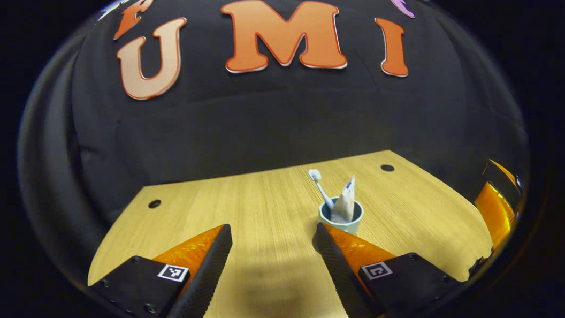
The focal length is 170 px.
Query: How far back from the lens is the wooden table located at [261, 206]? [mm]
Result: From where the picture was taken, the wooden table located at [261, 206] is about 538 mm away.
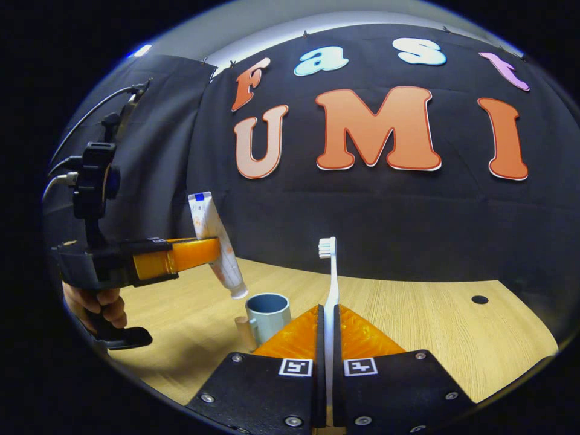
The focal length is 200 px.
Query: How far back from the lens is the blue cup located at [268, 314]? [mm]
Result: From where the picture was taken, the blue cup located at [268, 314] is about 235 mm away.
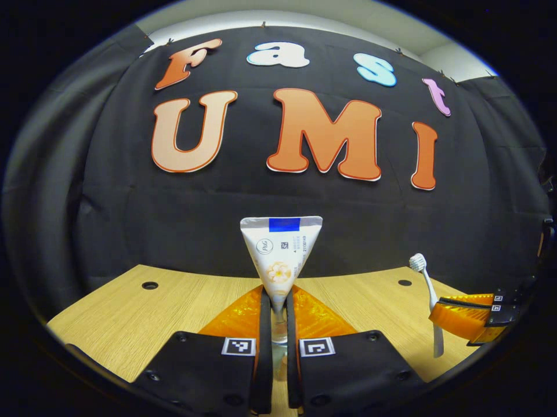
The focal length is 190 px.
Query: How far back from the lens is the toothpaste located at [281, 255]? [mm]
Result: From where the picture was taken, the toothpaste located at [281, 255] is about 120 mm away.
